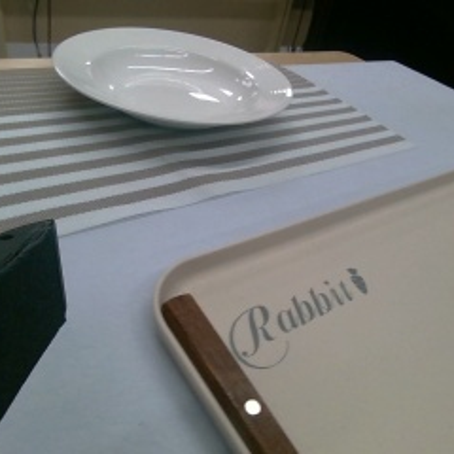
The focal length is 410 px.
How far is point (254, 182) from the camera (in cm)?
31.4
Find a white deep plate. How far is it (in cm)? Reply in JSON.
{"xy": [174, 78], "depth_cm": 41.8}
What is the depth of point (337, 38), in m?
1.443
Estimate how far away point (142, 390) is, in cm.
17.2
